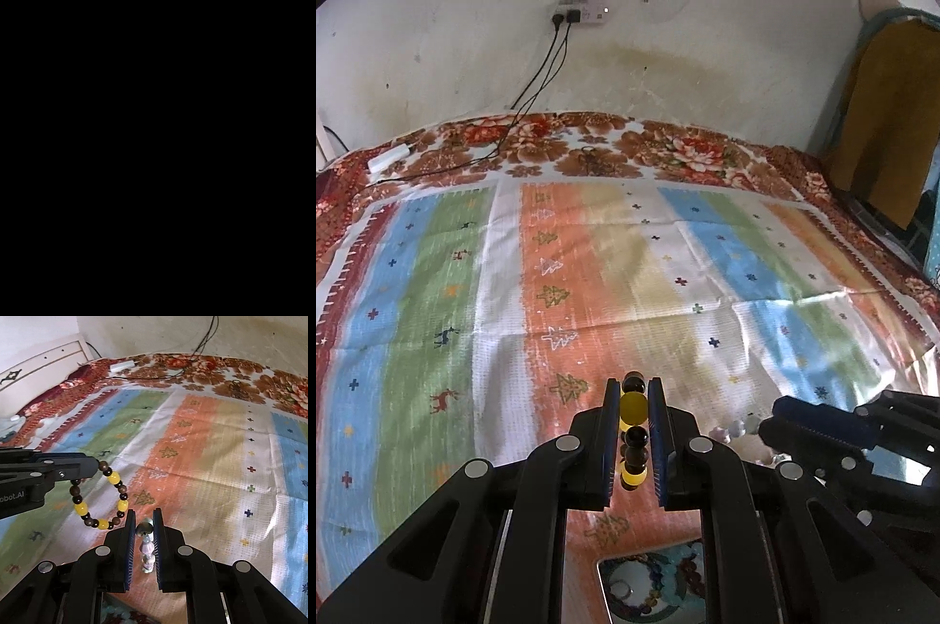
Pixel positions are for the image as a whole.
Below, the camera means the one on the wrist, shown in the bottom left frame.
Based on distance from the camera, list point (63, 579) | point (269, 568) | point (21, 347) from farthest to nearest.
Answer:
point (21, 347), point (269, 568), point (63, 579)

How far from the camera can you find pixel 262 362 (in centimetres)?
74.4

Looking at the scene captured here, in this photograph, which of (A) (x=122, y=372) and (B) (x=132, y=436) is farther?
(A) (x=122, y=372)

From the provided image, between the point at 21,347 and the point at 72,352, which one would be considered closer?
the point at 21,347

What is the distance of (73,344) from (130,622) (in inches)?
56.14

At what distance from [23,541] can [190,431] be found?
0.470 meters

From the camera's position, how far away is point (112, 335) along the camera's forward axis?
3.190 ft

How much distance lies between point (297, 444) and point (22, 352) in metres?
1.327

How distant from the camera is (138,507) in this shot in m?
0.330

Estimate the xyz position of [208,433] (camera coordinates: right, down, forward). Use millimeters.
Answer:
(146, -97, 476)

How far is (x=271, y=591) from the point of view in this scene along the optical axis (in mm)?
50

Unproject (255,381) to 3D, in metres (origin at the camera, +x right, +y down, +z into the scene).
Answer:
(0.483, -0.415, 0.709)

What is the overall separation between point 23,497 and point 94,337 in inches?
54.11

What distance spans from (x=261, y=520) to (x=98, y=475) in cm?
33.8

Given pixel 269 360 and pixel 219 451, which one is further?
pixel 269 360

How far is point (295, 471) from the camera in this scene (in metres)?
0.350

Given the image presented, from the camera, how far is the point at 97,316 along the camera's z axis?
884 millimetres

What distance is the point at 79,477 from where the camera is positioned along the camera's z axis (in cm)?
14.1

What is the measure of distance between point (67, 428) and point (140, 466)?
1.080 ft

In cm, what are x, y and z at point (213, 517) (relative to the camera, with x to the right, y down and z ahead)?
(10.3, 8.1, 30.1)

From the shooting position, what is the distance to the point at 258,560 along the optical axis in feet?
0.755

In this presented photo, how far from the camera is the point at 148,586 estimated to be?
0.740ft

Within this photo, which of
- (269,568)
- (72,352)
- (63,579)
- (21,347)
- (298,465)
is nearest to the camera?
(63,579)
